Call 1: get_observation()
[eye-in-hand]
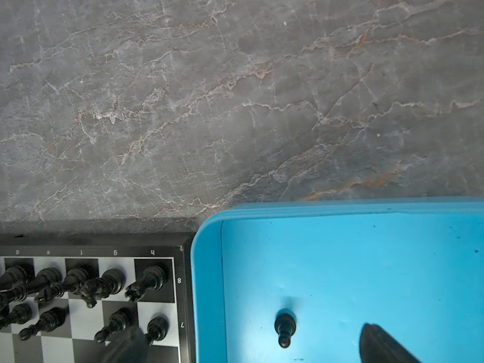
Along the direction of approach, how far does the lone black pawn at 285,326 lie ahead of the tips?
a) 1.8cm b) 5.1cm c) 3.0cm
b

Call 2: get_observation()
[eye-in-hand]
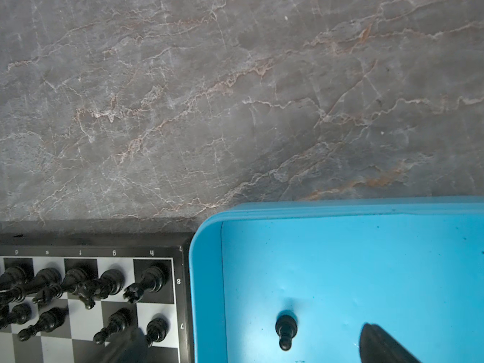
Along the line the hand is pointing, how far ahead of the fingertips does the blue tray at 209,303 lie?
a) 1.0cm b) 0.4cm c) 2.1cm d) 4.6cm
d

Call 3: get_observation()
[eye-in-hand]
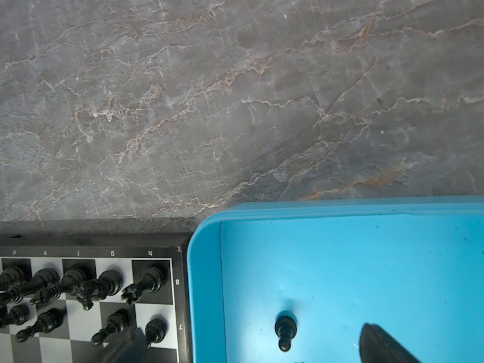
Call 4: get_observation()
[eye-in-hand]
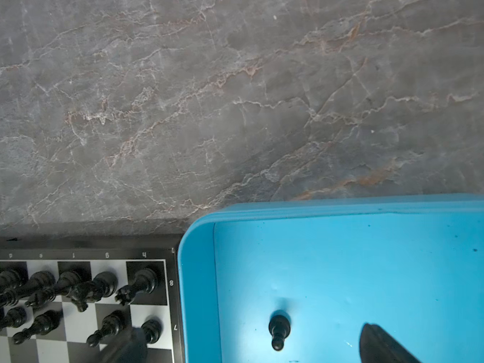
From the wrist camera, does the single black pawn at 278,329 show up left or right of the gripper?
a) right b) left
a

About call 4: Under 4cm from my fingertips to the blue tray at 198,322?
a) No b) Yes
a

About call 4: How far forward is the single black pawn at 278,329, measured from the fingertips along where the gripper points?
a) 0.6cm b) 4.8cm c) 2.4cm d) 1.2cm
b

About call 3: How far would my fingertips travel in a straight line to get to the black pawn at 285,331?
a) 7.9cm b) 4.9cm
a

